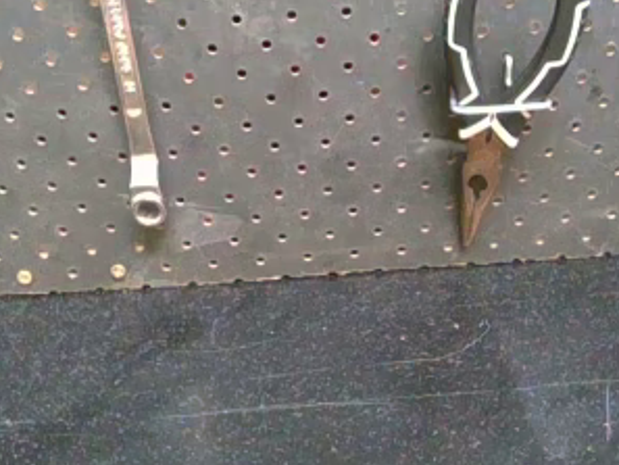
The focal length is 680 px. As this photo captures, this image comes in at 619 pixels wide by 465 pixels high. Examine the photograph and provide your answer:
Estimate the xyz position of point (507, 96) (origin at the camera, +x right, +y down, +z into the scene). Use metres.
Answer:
(0.098, -0.068, 0.335)

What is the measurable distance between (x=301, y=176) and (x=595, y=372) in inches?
6.64

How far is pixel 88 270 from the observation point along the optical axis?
14.69 inches

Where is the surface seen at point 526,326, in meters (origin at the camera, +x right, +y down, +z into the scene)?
(0.108, 0.046, 0.339)

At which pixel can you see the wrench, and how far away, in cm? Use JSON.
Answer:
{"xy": [117, 26], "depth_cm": 30.3}

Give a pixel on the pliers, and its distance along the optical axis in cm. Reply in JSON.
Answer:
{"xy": [463, 19], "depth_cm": 29.2}

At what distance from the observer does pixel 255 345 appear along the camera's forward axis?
0.336 metres

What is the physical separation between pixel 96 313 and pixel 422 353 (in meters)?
0.172

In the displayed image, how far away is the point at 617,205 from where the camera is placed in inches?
14.55

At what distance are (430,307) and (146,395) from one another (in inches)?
5.81

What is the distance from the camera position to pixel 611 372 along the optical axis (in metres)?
0.311

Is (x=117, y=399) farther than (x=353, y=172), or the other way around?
(x=353, y=172)

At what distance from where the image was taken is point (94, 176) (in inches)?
13.68

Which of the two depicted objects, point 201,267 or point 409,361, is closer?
point 409,361

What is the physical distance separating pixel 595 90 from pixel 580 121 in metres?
0.017

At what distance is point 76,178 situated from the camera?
348 millimetres

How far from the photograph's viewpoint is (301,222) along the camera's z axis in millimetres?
366

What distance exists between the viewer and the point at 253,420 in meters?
0.297

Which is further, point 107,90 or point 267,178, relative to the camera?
point 267,178
